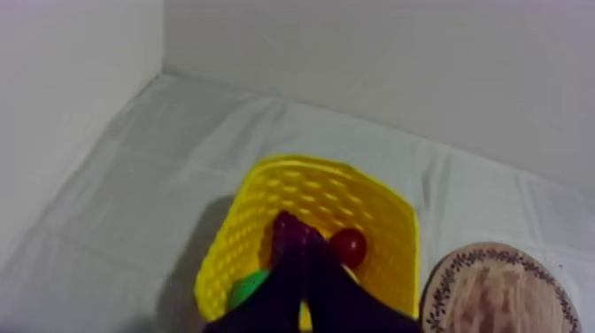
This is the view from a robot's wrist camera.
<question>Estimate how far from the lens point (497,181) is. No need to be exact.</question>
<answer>around 58 cm</answer>
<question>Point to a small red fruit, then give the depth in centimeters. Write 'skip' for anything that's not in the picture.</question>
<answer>(350,245), 39 cm</answer>
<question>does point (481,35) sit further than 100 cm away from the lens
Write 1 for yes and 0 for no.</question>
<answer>0</answer>
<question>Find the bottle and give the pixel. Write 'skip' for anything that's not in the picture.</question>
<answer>skip</answer>
